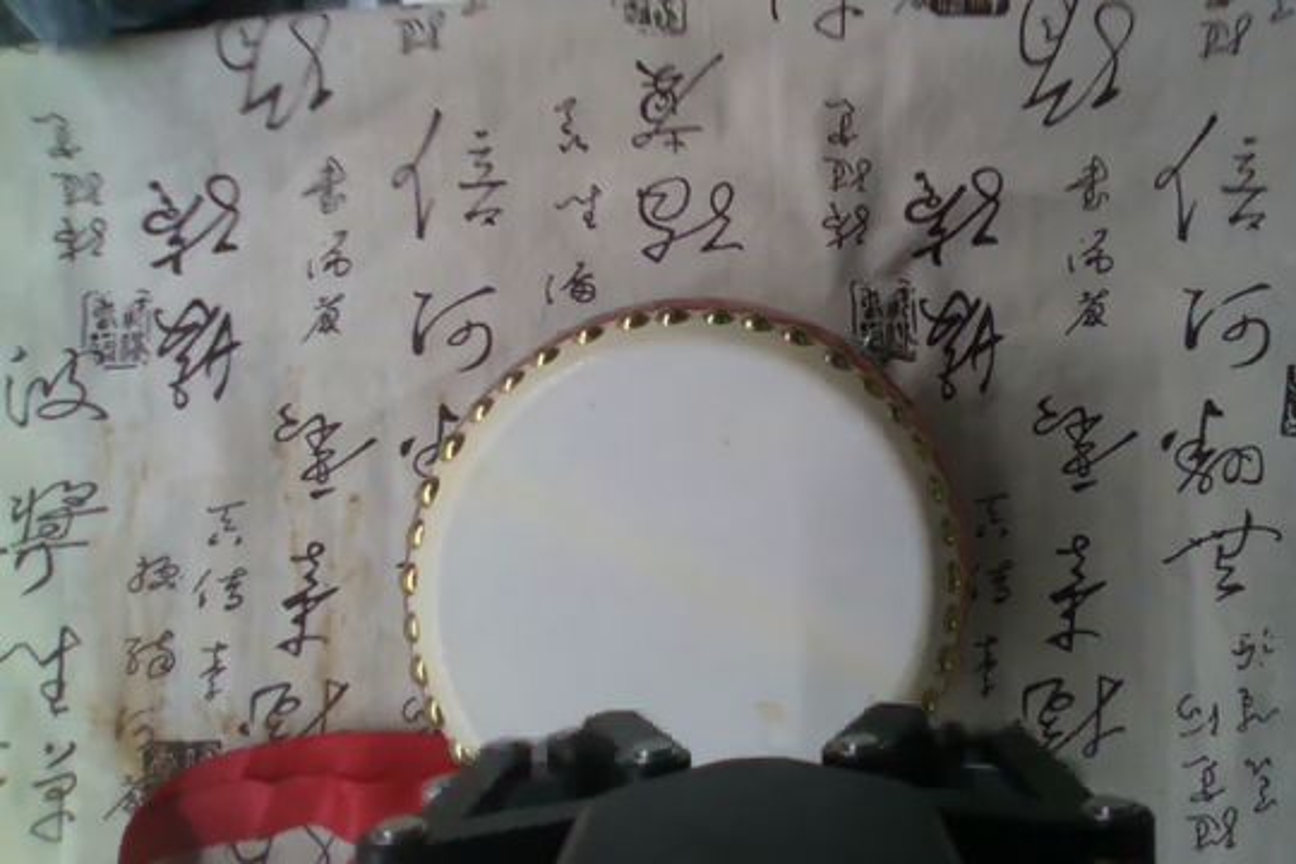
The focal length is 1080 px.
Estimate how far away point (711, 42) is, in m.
0.416
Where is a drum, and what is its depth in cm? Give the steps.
Location: (685, 562)
Opposite edges: (409, 531), (961, 531)
Size in pixels = 961 − 409 = 552 px
Physical size ≈ 15.9 cm
Depth = focal length × physical size ÷ size in pixels = 1080 × 15.9 ÷ 552 = 31.1 cm
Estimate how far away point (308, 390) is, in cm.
42.4
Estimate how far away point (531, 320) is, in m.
0.423
